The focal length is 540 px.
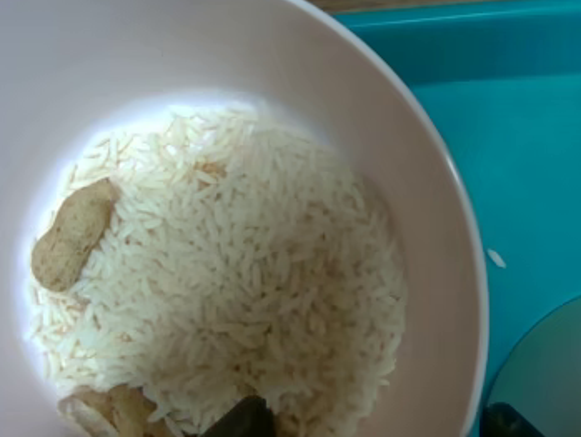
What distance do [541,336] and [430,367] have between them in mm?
38

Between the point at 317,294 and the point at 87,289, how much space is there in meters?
0.054

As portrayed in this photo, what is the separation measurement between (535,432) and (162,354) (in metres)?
0.085

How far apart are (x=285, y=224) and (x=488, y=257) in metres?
0.051

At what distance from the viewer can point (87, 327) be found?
0.441 ft

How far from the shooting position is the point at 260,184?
12.8cm

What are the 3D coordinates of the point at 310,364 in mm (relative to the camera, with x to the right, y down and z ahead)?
(5, 33, 122)

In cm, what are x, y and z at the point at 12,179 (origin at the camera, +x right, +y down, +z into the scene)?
(-6.0, -0.8, 12.9)

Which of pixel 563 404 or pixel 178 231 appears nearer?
pixel 563 404

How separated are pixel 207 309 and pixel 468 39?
0.283 feet

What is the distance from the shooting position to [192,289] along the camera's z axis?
129 mm

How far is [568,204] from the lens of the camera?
0.126m

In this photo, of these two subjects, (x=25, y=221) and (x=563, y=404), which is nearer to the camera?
(x=563, y=404)

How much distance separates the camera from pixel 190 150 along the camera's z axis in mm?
132

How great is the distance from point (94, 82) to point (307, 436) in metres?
0.089

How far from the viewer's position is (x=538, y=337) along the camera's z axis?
12.2 cm

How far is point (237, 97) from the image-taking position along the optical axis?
0.126m

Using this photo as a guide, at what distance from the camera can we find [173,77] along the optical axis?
122 mm

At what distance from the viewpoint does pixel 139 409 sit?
0.128m

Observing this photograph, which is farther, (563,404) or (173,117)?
(173,117)

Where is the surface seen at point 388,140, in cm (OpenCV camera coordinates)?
(1.9, -1.5, 10.1)
